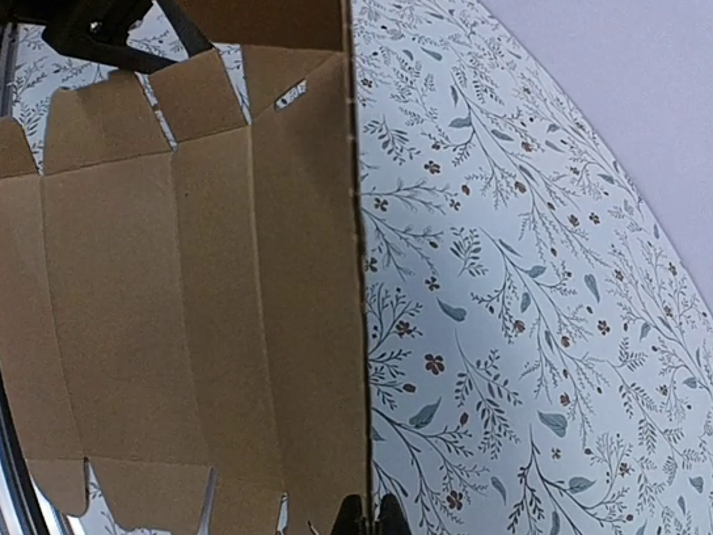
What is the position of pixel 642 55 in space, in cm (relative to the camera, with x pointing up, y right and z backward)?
(28.8, 38.1, -46.9)

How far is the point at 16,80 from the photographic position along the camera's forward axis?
1.136 ft

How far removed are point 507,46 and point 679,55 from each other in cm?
26.9

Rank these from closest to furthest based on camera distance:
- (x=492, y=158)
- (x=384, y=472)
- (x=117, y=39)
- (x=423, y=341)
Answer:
(x=117, y=39), (x=384, y=472), (x=423, y=341), (x=492, y=158)

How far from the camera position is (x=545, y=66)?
61.4 cm

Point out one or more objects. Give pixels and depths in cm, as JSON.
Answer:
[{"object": "paper box", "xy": [180, 298], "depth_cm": 21.3}]

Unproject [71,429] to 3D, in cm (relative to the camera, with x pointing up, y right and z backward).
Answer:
(-9.3, -16.8, -21.4)

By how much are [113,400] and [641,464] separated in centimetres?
44.0

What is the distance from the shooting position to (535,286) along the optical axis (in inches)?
15.60

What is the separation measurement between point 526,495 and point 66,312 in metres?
0.340

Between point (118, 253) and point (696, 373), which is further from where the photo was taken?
point (696, 373)

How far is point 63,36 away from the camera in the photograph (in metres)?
0.157

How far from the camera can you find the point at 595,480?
0.319 m

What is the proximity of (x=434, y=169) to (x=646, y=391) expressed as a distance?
317 mm

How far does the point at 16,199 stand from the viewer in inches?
7.75

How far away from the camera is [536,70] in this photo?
0.605m

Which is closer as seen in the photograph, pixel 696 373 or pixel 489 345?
pixel 489 345

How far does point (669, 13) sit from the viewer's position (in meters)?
0.412
